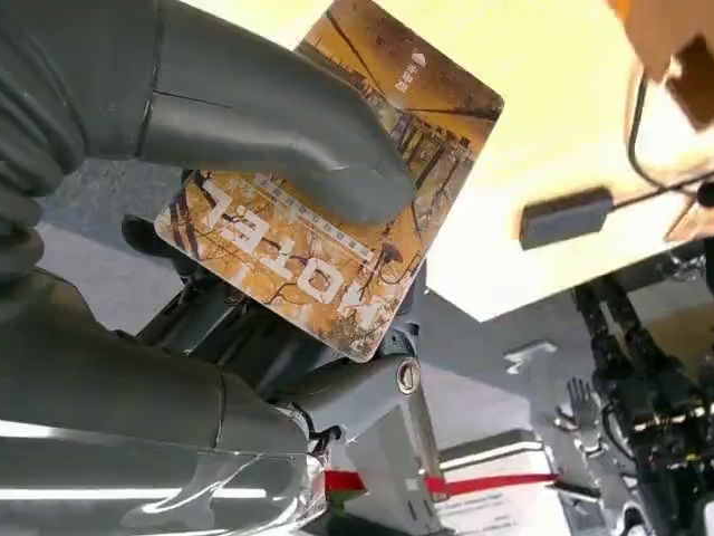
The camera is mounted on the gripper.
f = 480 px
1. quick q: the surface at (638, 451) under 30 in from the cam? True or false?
False.
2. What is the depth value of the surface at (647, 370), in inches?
74.0 in.
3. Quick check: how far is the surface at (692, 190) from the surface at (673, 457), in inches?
67.7 in.
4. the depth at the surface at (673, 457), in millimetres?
1698 mm.
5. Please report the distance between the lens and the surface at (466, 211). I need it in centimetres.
40.0 cm.
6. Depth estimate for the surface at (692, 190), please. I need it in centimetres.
41.7 cm.
